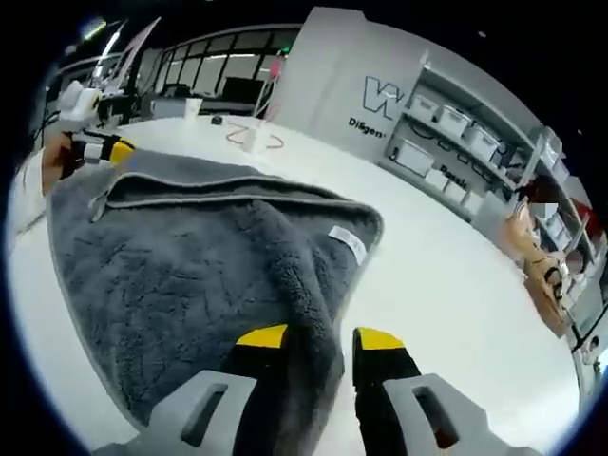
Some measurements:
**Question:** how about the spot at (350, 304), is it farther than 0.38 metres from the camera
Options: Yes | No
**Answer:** No

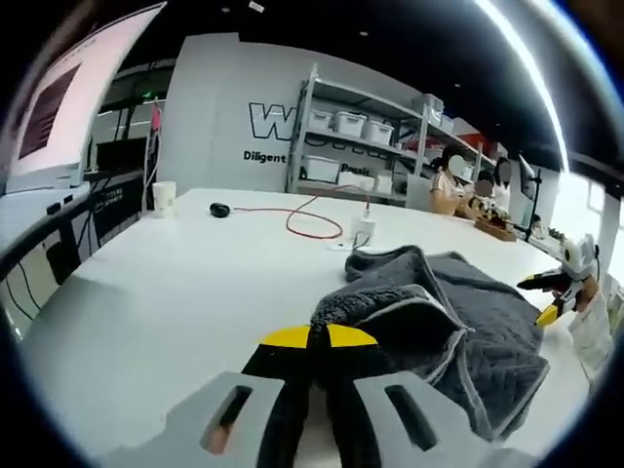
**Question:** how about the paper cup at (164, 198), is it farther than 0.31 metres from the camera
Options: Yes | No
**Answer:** Yes

